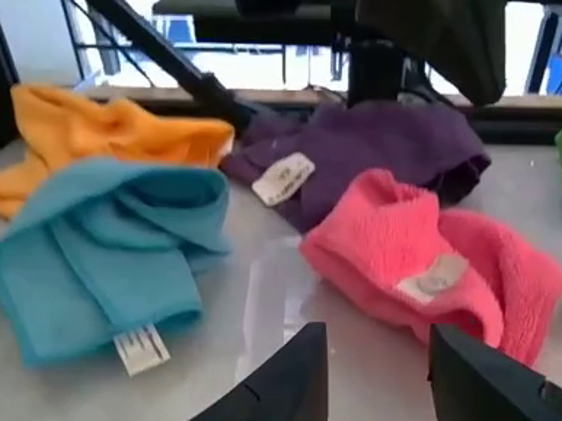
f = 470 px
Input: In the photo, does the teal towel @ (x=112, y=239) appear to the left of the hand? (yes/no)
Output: yes
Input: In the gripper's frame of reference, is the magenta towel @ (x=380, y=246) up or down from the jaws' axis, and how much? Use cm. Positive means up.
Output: -2.6
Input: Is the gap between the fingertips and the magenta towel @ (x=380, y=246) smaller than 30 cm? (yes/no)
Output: yes
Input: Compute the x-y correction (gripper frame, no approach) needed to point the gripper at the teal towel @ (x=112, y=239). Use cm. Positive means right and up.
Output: -13.2, -2.2
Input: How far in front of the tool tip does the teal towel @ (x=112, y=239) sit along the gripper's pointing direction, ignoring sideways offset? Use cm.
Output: 14.5
